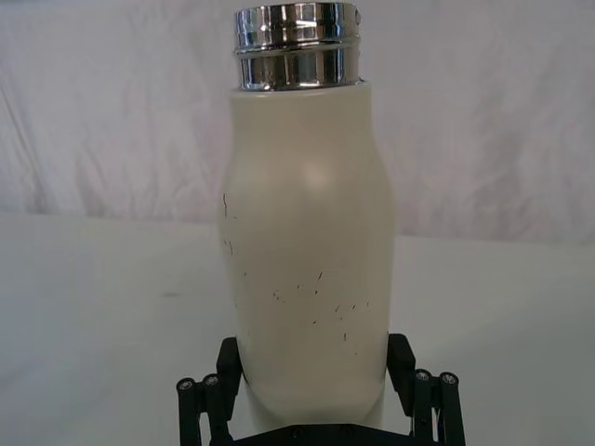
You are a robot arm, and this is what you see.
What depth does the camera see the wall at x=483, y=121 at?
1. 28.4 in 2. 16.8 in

2

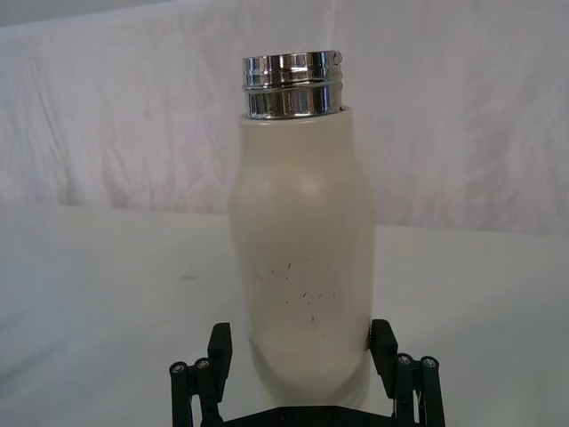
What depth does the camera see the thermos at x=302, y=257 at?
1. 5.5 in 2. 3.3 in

1

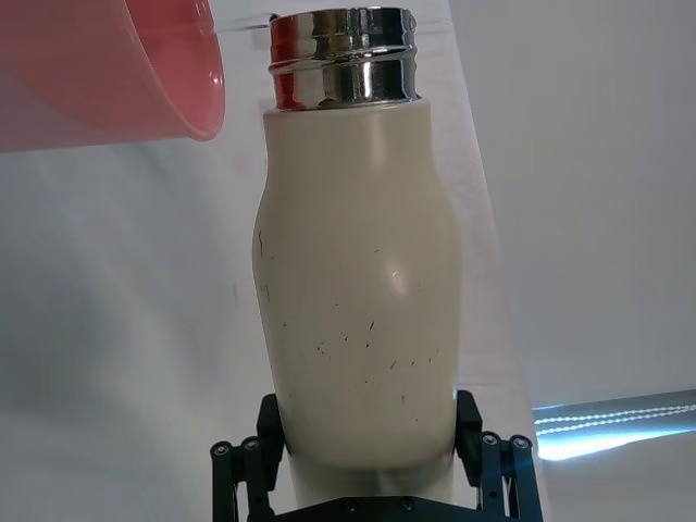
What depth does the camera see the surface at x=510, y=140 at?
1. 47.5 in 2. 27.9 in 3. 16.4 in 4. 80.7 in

2

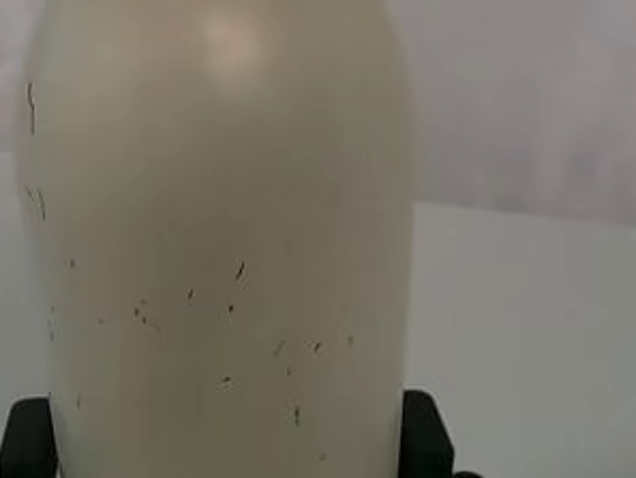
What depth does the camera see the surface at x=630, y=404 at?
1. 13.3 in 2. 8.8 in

1

